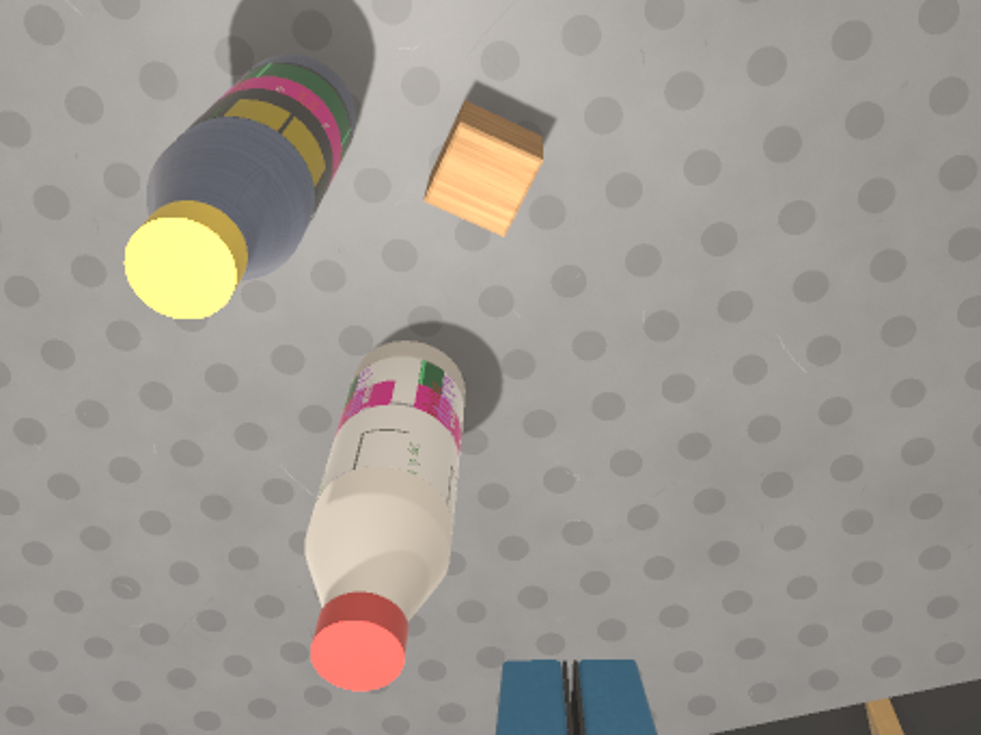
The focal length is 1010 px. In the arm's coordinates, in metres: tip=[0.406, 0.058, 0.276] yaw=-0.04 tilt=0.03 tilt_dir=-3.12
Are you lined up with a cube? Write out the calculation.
Cube: at (484, 169)
Where the gripper would land: (536, 103)
Offset right in the picture: about -0.020 m
Offset up in the picture: about -0.017 m
Picture right, in the arm's axes = (cos(yaw), sin(yaw)) = (cos(-0.04), sin(-0.04)) = (0.999, -0.040)
Picture up, in the arm's axes = (-sin(yaw), cos(yaw)) = (0.040, 0.999)
Move = offset right * picture right + offset up * picture up = -0.020 * (0.999, -0.040) + (-0.017) * (0.040, 0.999) = (-0.021, -0.016) m
Goal = tip + move = (0.406, 0.058) + (-0.021, -0.016) = (0.385, 0.042) m
Distance to move = sqrt((-0.021)^2 + (-0.016)^2) = 0.026 m
Lined up (within 0.02 m)? 0.026 >= 0.02, so no
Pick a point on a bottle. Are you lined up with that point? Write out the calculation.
Bottle: at (240, 186)
Where the gripper would land: (536, 103)
Offset right in the picture: about -0.087 m
Offset up in the picture: about 0.009 m, after correcting for the viewing angle (in raw pixels, the point is below the landing spot)
Picture right, in the arm's axes = (cos(yaw), sin(yaw)) = (cos(-0.04), sin(-0.04)) = (0.999, -0.040)
Picture up, in the arm's axes = (-sin(yaw), cos(yaw)) = (0.040, 0.999)
Move = offset right * picture right + offset up * picture up = -0.087 * (0.999, -0.040) + 0.009 * (0.040, 0.999) = (-0.087, 0.012) m
Goal = tip + move = (0.406, 0.058) + (-0.087, 0.012) = (0.319, 0.070) m
Distance to move = sqrt((-0.087)^2 + 0.012^2) = 0.088 m
Lined up (within 0.02 m)? 0.088 >= 0.02, so no
